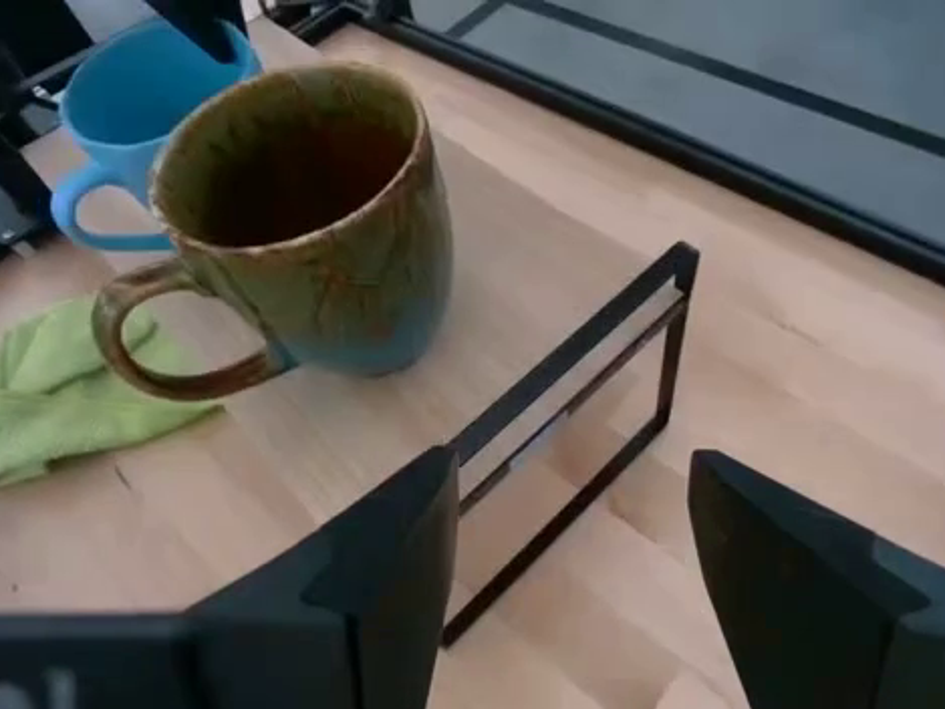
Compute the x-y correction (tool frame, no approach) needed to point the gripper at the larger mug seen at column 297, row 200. Left 108 millimetres, up 23 millimetres
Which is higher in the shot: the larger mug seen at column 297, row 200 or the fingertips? The larger mug seen at column 297, row 200
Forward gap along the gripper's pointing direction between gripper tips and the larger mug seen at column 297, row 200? 189 millimetres
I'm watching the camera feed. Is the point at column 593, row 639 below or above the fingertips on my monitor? Below
